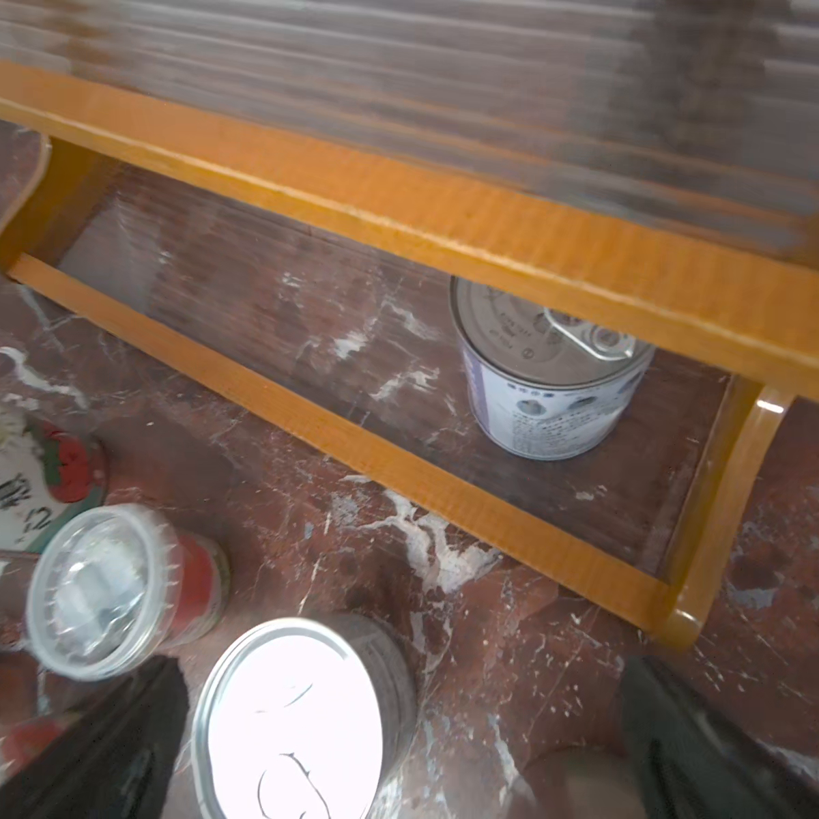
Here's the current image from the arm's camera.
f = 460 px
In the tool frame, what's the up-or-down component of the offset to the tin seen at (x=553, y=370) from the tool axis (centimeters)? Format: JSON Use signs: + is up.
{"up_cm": 3}
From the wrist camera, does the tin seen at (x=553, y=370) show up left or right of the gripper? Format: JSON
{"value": "right"}
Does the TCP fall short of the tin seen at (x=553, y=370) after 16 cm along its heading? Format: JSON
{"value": false}
